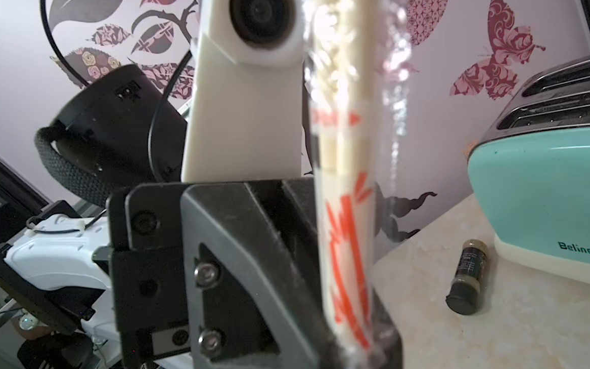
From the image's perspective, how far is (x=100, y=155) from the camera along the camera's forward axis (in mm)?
185

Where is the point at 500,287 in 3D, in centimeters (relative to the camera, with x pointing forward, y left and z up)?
(43.7, -29.3, -13.7)

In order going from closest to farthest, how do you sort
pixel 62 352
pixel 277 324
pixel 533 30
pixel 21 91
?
1. pixel 277 324
2. pixel 533 30
3. pixel 21 91
4. pixel 62 352

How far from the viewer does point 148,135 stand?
187 millimetres

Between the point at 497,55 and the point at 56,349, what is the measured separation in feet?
6.13

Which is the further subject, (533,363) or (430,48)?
(430,48)

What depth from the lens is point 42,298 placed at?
1.302 feet

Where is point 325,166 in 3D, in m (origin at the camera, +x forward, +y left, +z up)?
(0.063, -0.006, 0.003)

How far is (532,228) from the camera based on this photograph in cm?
37.6

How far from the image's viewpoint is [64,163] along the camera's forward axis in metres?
0.18

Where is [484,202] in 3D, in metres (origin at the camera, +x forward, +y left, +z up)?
(0.425, -0.256, -0.022)

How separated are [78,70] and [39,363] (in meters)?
1.39

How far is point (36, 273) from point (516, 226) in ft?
1.77

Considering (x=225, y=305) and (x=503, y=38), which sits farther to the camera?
(x=503, y=38)

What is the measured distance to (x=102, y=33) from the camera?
61.8 cm

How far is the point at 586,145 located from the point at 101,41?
2.254ft

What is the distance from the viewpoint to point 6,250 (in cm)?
38.6

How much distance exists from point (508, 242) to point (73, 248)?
500 millimetres

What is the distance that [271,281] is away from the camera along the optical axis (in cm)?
7.9

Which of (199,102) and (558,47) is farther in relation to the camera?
(558,47)

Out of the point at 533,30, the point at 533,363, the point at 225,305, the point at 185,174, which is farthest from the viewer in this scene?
the point at 533,30

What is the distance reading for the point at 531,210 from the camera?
36.1 cm

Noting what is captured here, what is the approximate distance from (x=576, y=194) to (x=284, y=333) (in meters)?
0.37
